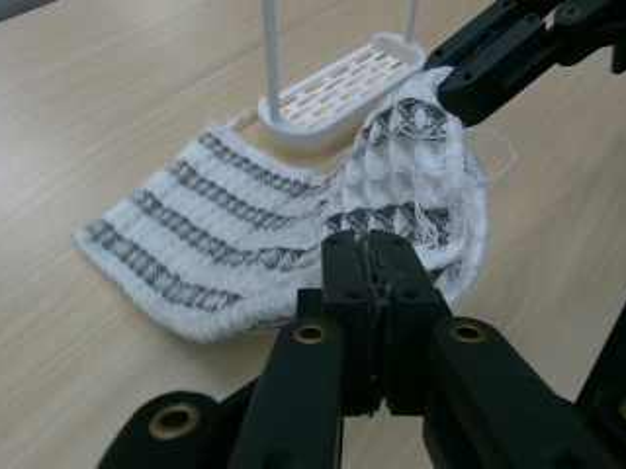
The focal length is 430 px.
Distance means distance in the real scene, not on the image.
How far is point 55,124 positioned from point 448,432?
15.08 inches

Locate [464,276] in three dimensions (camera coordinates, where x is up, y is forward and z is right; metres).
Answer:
(-0.012, 0.122, 0.044)

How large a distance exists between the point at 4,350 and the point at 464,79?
0.27 metres

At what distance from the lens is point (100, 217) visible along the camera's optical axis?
29.1cm

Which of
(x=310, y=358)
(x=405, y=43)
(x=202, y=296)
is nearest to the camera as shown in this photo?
(x=310, y=358)

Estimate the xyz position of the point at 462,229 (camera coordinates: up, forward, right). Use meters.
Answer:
(0.001, 0.121, 0.043)

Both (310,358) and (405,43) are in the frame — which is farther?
(405,43)

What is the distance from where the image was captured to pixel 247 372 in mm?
231

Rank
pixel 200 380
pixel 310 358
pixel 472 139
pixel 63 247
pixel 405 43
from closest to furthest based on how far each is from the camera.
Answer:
pixel 310 358 → pixel 200 380 → pixel 63 247 → pixel 472 139 → pixel 405 43

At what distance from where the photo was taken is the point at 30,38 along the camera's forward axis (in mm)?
424

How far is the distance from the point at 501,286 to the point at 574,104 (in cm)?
21.4

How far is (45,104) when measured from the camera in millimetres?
364

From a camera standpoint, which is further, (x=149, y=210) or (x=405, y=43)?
(x=405, y=43)

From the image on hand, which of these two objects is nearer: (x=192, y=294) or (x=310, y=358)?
(x=310, y=358)

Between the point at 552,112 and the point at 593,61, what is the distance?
0.10 meters

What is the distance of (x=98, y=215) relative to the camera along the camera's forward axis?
0.964ft

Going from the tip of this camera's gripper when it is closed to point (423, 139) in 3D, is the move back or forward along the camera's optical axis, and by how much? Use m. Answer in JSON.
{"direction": "forward", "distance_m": 0.030}

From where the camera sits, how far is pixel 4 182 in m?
0.31

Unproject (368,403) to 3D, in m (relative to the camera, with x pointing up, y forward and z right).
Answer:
(-0.033, 0.081, 0.011)

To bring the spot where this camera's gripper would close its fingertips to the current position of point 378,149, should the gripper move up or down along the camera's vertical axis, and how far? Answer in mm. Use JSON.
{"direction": "up", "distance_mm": 38}

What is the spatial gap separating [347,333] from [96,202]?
27.6cm

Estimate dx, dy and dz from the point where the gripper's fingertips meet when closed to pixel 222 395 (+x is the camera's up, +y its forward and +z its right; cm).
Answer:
(-7.7, 11.0, -6.1)

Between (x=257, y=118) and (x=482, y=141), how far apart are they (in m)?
0.18

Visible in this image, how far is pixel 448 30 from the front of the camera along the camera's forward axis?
0.44 m

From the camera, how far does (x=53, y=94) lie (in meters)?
0.37

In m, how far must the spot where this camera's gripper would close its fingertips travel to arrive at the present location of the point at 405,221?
0.03

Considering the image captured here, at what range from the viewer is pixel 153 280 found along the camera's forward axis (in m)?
0.26
